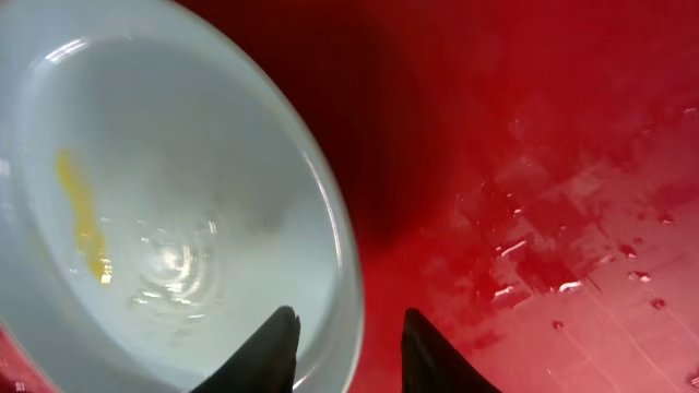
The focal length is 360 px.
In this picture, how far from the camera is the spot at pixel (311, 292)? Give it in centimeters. Estimated at 12.4 cm.
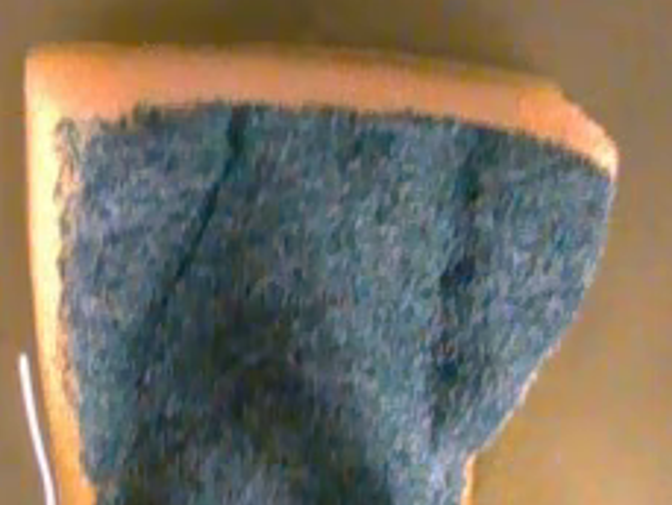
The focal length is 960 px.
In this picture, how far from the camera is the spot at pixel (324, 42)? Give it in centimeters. Estimated at 10.4 cm.
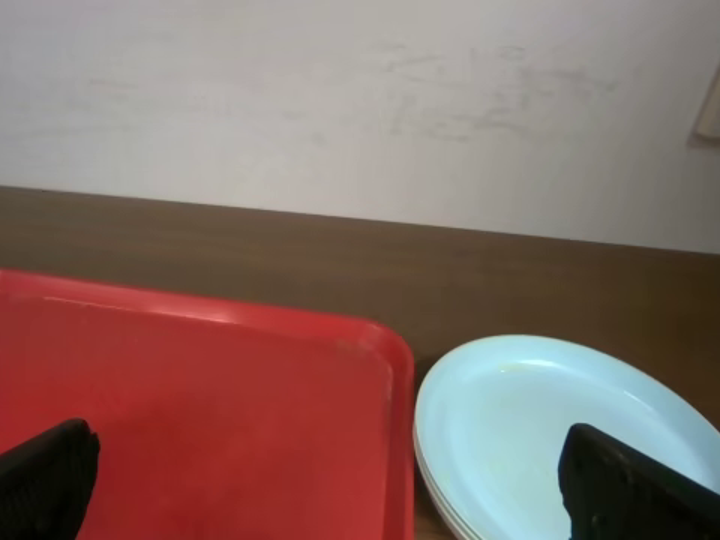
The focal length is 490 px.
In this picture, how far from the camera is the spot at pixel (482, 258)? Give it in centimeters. Estimated at 56.3 cm.
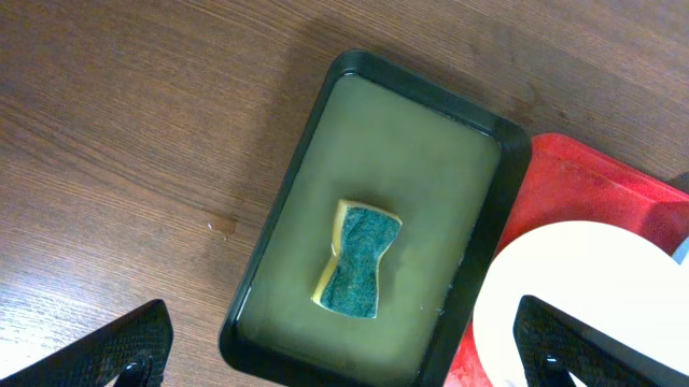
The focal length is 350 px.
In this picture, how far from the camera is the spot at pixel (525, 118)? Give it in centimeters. Estimated at 34.6 cm.
